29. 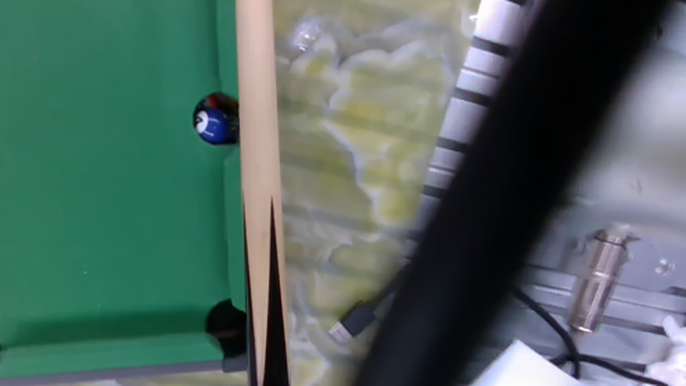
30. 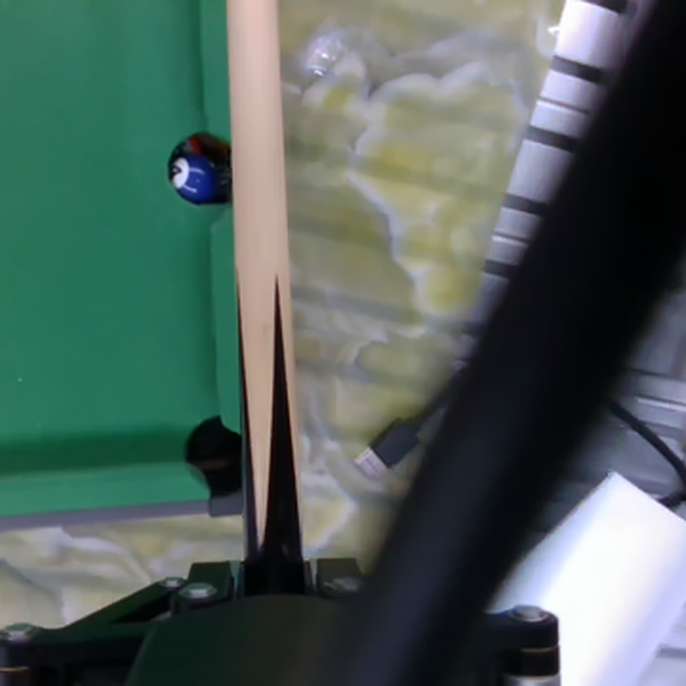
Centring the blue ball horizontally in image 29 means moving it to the right.
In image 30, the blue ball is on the left.
